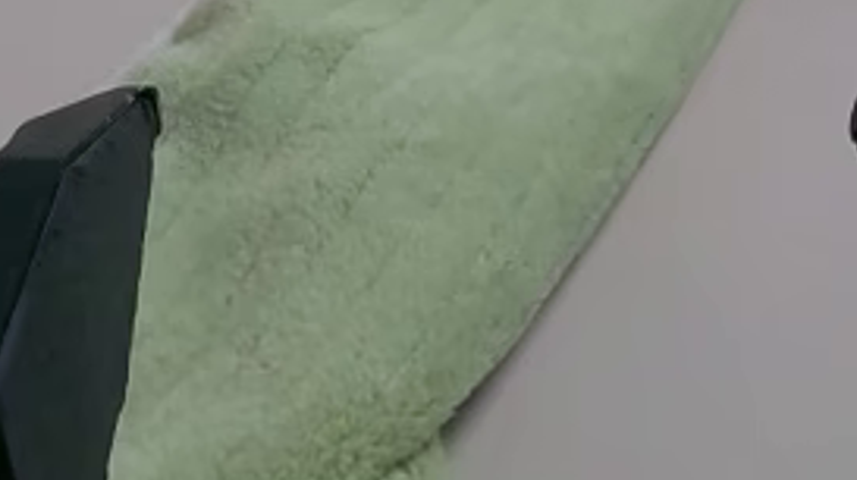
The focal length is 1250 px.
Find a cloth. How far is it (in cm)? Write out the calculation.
Pixel: (434, 67)
Edges: (200, 2), (611, 203)
Span in the image = √((611 − 200)² + (203 − 2)²) = 458 px
True span ≈ 10.6 cm
Distance = focal length × true span / span in the image = 1250 × 10.6 / 458 = 28.9 cm
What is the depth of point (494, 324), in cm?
23.4
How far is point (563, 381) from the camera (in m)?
0.230
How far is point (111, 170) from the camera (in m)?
0.114
